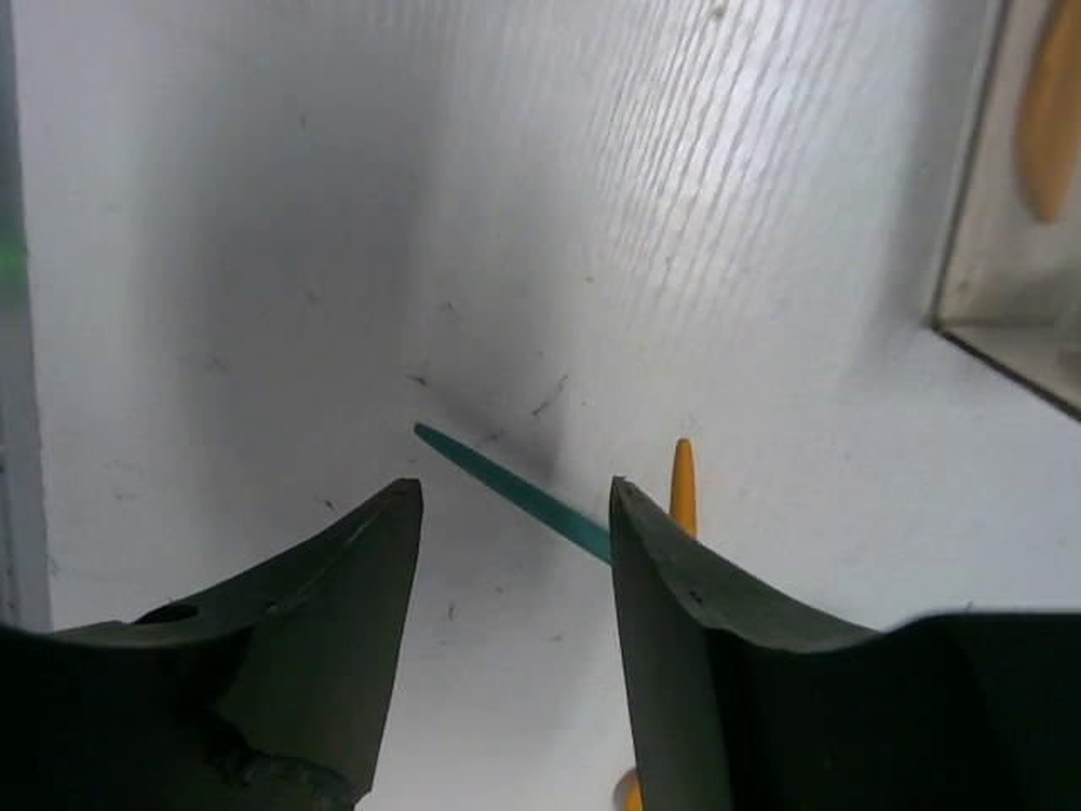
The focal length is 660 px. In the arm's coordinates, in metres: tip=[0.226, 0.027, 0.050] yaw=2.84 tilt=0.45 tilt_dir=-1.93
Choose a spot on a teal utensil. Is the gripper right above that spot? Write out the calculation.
Teal utensil: pixel (527, 497)
Going straight down, the gripper lands at: (514, 409)
Error right in the image ≈ 0.004 m
Error up in the image ≈ -0.028 m
Image right, in the arm's axes = (cos(yaw), sin(yaw)) = (cos(2.84), sin(2.84)) = (-0.955, 0.297)
Image up, in the arm's axes = (-sin(yaw), cos(yaw)) = (-0.297, -0.955)
Move = error right × image right + error up × image up = 0.004 × (-0.955, 0.297) + (-0.028) × (-0.297, -0.955) = (0.004, 0.028) m
Target = tip + move = (0.226, 0.027) + (0.004, 0.028) = (0.230, 0.055) m
Length of the move = √(0.004² + 0.028²) = 0.028 m
Lined up (within 0.02 m)? 0.028 ≥ 0.02, so no
